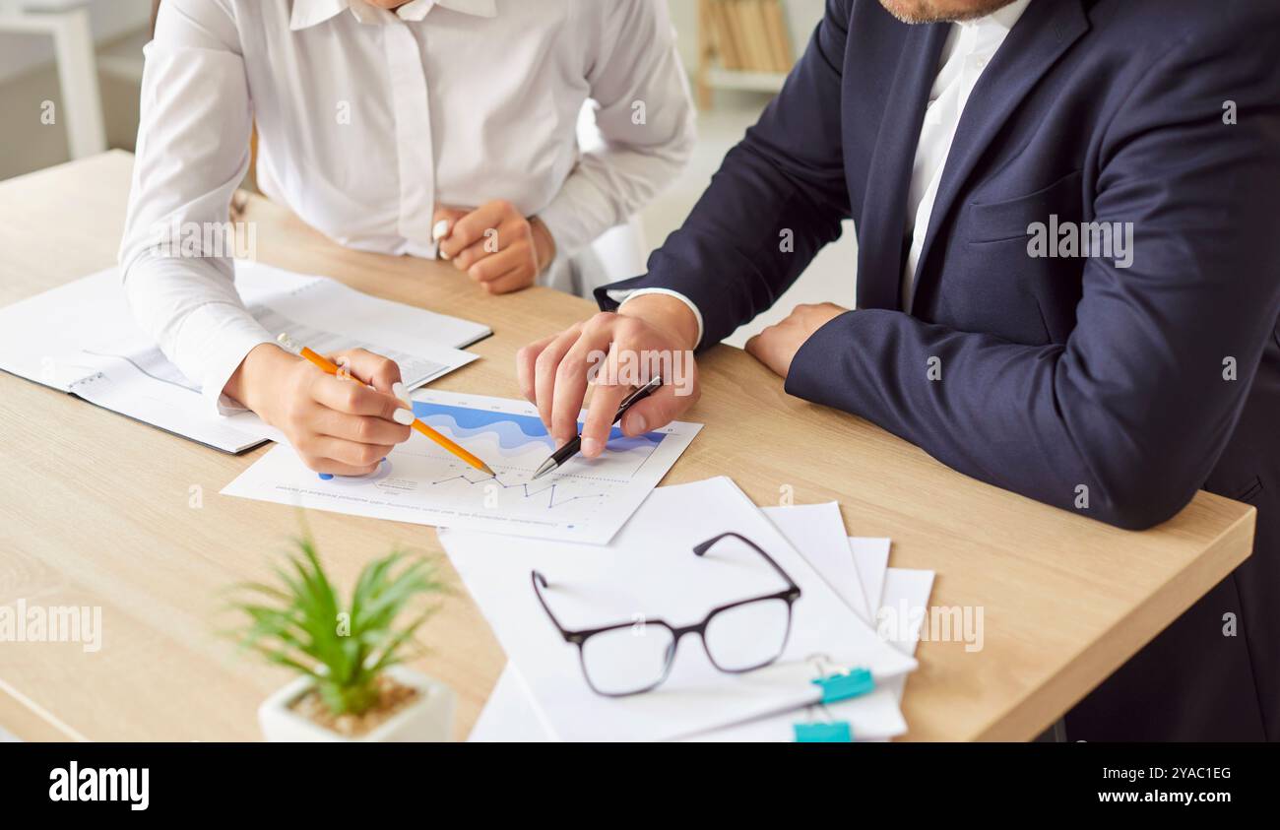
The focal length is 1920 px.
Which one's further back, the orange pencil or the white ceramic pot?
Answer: The orange pencil
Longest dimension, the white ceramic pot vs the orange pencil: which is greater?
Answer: The orange pencil
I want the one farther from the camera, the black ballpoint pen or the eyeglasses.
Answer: The black ballpoint pen
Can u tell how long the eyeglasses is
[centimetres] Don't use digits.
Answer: Thirteen centimetres
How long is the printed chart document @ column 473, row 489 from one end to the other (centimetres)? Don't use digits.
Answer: Twenty-nine centimetres
